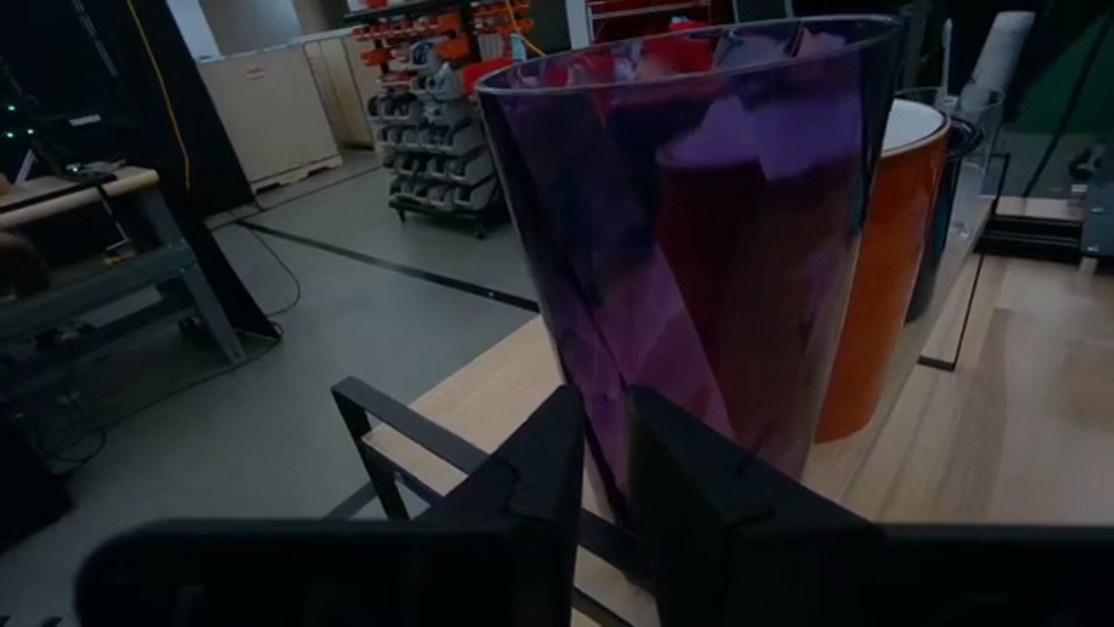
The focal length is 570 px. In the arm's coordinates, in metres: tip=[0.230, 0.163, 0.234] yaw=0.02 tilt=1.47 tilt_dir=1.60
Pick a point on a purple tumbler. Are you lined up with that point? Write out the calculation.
Purple tumbler: at (698, 227)
Where the gripper would land if it went straight down: below the image
Error right in the image: about 0.021 m
Error up in the image: about 0.010 m
Image right, in the arm's axes = (cos(yaw), sin(yaw)) = (cos(0.02), sin(0.02)) = (1.000, 0.020)
Image up, in the arm's axes = (-sin(yaw), cos(yaw)) = (-0.020, 1.000)
Move = error right * image right + error up * image up = 0.021 * (1.000, 0.020) + 0.010 * (-0.020, 1.000) = (0.021, 0.010) m
New position = tip + move = (0.230, 0.163) + (0.021, 0.010) = (0.251, 0.173) m
Distance to move = sqrt(0.021^2 + 0.010^2) = 0.023 m
Lined up (within 0.02 m)? 0.023 >= 0.02, so no
